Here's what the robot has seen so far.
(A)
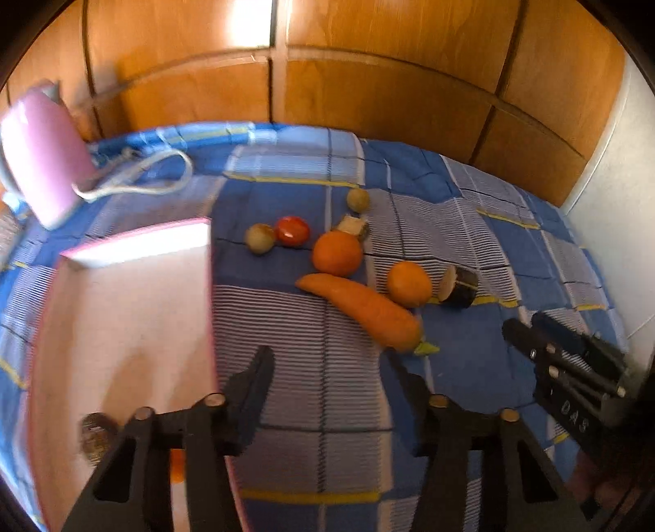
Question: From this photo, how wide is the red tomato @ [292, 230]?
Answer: approximately 3.2 centimetres

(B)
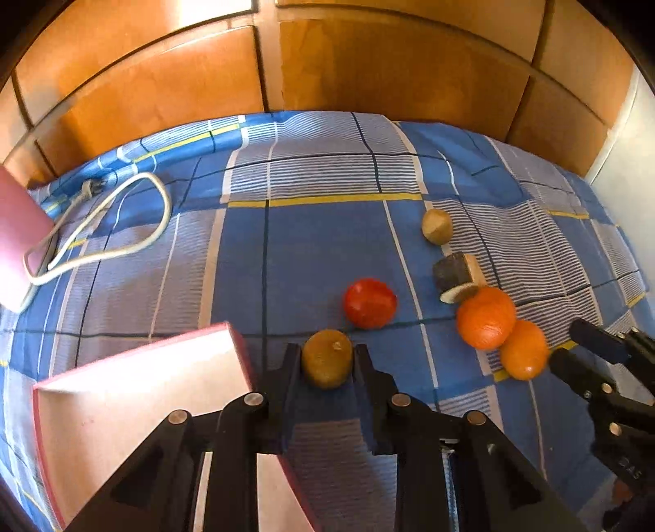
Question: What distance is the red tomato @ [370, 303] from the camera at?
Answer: approximately 13.3 centimetres

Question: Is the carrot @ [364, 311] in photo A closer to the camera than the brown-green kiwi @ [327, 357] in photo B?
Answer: no

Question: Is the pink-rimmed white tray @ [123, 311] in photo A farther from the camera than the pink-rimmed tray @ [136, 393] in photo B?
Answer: yes

